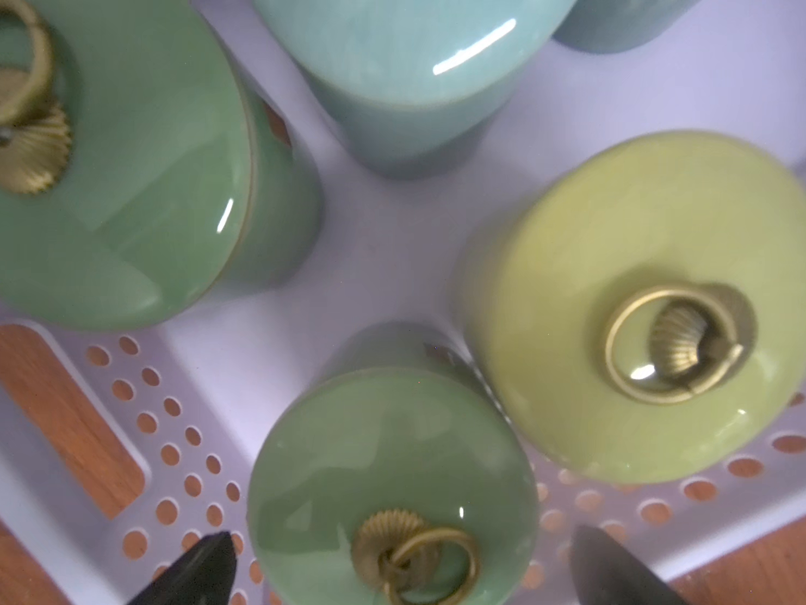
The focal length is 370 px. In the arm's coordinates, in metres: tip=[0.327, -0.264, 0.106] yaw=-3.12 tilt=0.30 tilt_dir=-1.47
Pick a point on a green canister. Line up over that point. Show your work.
Green canister: at (391, 491)
Spot straight below the gripper: (406, 542)
Offset right in the picture ≈ -0.004 m
Offset up in the picture ≈ 0.015 m
Picture right, in the arm's axes = (cos(yaw), sin(yaw)) = (cos(-3.12), sin(-3.12)) = (-1.000, -0.022)
Picture up, in the arm's axes = (-sin(yaw), cos(yaw)) = (0.022, -1.000)
Move = offset right × picture right + offset up × picture up = -0.004 × (-1.000, -0.022) + 0.015 × (0.022, -1.000) = (0.004, -0.015) m
Target = tip + move = (0.327, -0.264) + (0.004, -0.015) = (0.331, -0.279) m
Distance to move = √(0.004² + (-0.015)²) = 0.016 m
Lined up to begin with (within 0.02 m)? 0.016 < 0.02, so yes
